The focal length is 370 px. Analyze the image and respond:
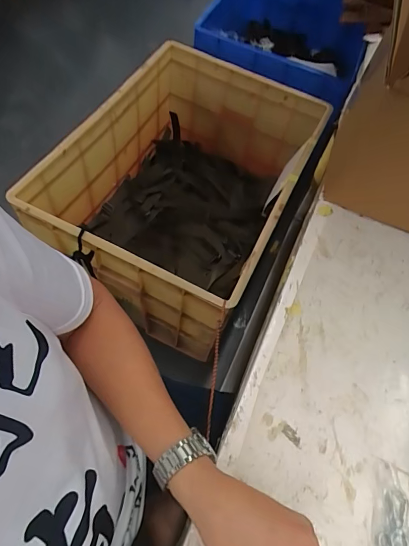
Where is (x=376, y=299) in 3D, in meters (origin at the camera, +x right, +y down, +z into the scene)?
(0.240, 0.038, 0.512)

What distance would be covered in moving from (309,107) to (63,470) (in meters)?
1.313

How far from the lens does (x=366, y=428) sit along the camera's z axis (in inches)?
16.76

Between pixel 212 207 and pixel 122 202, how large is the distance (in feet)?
1.109

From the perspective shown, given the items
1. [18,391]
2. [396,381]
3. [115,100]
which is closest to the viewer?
[18,391]

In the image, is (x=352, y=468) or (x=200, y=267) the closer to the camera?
(x=352, y=468)

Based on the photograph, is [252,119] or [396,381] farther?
[252,119]

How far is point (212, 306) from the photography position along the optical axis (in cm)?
86.2

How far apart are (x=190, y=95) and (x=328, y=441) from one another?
1.346 m

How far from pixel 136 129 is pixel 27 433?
49.45 inches

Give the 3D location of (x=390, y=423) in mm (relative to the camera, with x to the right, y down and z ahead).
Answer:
(222, 179, 432)

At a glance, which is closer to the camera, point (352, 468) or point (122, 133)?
point (352, 468)

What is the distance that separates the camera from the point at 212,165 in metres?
1.541

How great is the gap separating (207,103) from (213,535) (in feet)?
4.632

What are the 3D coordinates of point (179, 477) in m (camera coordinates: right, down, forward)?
(-0.023, 0.181, 0.317)

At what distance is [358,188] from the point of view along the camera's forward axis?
26.06 inches

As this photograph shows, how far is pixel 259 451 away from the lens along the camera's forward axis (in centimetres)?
39.7

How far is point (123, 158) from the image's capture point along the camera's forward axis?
1317mm

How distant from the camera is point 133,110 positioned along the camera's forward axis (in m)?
1.266

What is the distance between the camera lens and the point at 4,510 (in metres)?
0.237

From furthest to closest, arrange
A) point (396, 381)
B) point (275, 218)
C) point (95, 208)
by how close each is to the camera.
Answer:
point (95, 208)
point (275, 218)
point (396, 381)

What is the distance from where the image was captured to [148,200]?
1.369m

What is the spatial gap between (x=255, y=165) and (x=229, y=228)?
36.3 centimetres
